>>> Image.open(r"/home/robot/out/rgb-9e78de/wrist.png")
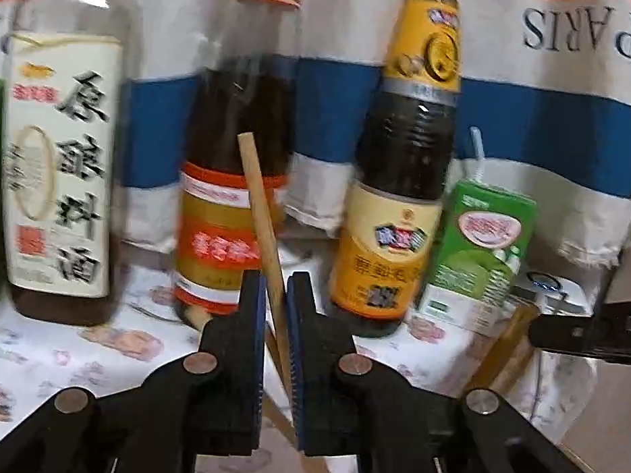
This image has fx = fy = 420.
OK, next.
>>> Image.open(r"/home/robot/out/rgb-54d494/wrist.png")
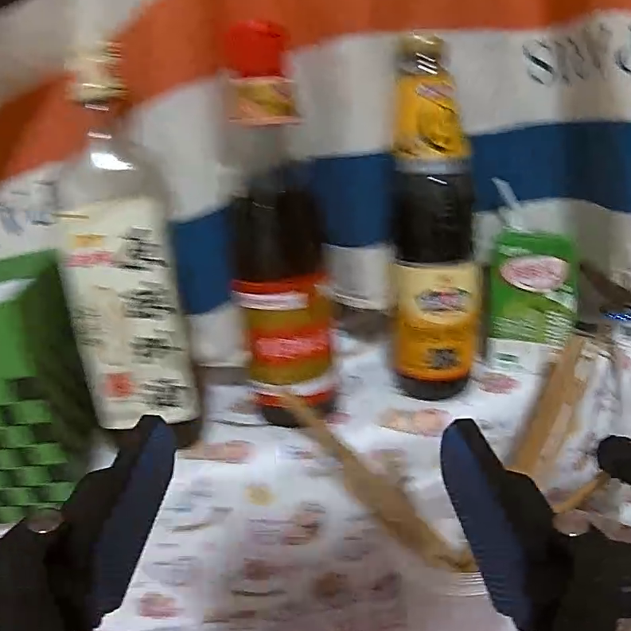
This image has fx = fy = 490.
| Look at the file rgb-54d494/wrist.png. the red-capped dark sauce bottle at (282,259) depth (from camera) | 29cm. |
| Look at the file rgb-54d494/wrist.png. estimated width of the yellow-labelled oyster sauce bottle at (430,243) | 5cm. |
